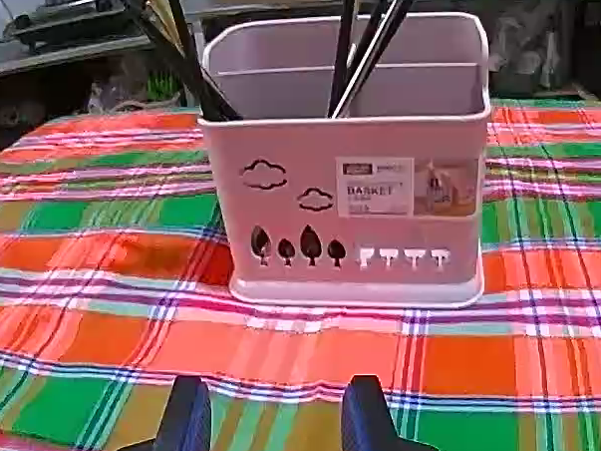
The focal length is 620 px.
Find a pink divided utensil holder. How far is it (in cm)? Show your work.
Position in the image: (361, 209)
Edges: (209, 155), (484, 160)
Size in pixels = √((484 − 209)² + (160 − 155)²) = 275 px
Physical size ≈ 13.9 cm
Distance = focal length × physical size ÷ size in pixels = 620 × 13.9 ÷ 275 = 31.3 cm
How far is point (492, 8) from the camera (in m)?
1.50
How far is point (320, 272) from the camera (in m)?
0.34
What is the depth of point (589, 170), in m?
0.41
